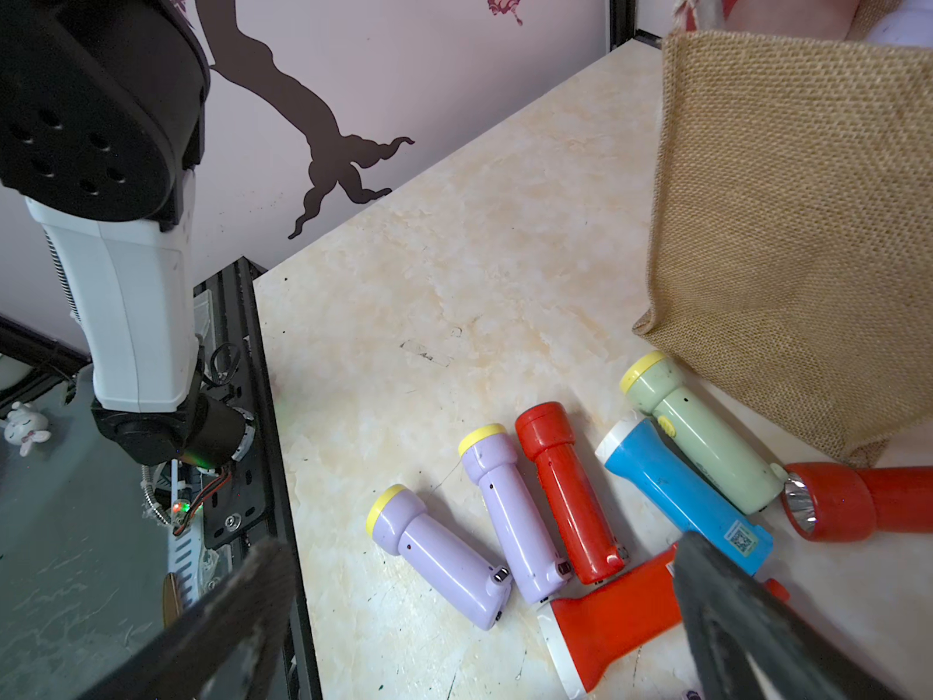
Which arrow key, right or left, moves a cursor on this image from the blue flashlight seen at (634,453) toward the lilac flashlight seen at (475,584)?
Answer:
left
Is this statement true or false: the lilac flashlight seen at (475,584) is not to the left of the blue flashlight seen at (634,453)?
Answer:
false
